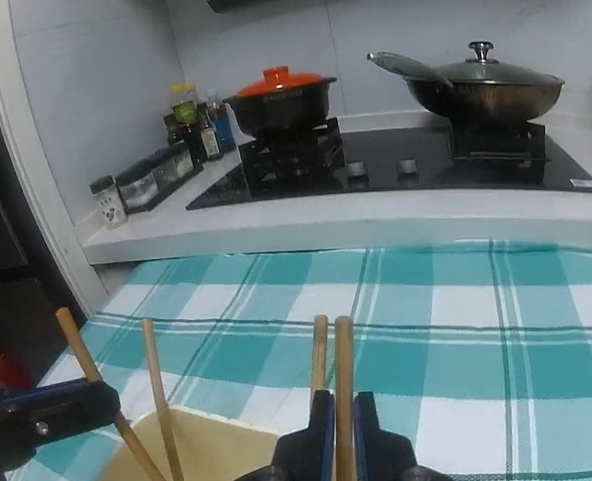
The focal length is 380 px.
**How much more depth does the surface at (x=81, y=47) have than the surface at (x=218, y=455) (centimetres)? Roughly is fine. Leave out the unit.**
51

**The surface at (x=560, y=310) is how far from the camera (centimetres)? Roughly is fine. Leave out the unit.**
34

**Tell me the distance between the surface at (x=560, y=310) and the surface at (x=438, y=463). Report lengths in centimetres. Roughly is fine. Leave out the unit.**
24

**distance from camera to the surface at (x=87, y=112) (centimetres)? Roughly is fine. Leave out the unit.**
75

